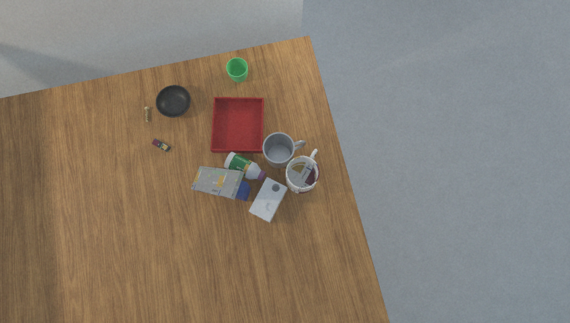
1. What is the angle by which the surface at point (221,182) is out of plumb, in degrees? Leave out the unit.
46
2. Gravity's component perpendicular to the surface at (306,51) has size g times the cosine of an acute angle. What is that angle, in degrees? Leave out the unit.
0
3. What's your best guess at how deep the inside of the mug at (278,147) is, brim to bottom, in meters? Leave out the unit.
0.09
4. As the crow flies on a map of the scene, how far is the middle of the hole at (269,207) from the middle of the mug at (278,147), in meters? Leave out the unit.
0.16
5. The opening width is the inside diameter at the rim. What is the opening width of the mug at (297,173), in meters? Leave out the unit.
0.09
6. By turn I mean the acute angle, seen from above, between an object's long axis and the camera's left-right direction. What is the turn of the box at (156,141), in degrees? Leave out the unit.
28
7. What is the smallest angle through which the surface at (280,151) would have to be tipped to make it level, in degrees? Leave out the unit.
0
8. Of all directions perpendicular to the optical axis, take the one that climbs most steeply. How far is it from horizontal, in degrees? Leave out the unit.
14
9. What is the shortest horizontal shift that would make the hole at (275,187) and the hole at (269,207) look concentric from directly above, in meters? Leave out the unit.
0.06
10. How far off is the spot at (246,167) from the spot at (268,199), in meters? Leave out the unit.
0.11
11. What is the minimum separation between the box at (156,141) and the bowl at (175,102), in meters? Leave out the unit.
0.07
